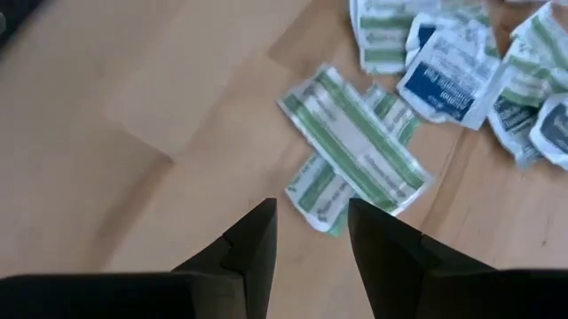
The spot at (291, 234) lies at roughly 13.9 centimetres from the camera.
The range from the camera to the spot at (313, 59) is 15.7 centimetres.
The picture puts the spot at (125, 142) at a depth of 13.4 centimetres.
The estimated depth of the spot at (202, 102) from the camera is 14.3 centimetres.
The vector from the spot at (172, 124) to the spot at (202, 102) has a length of 1.8 centimetres.
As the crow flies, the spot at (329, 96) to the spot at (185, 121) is 7.3 centimetres.
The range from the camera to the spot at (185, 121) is 14.0 centimetres.
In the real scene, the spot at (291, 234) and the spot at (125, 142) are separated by 9.0 centimetres, point to point.
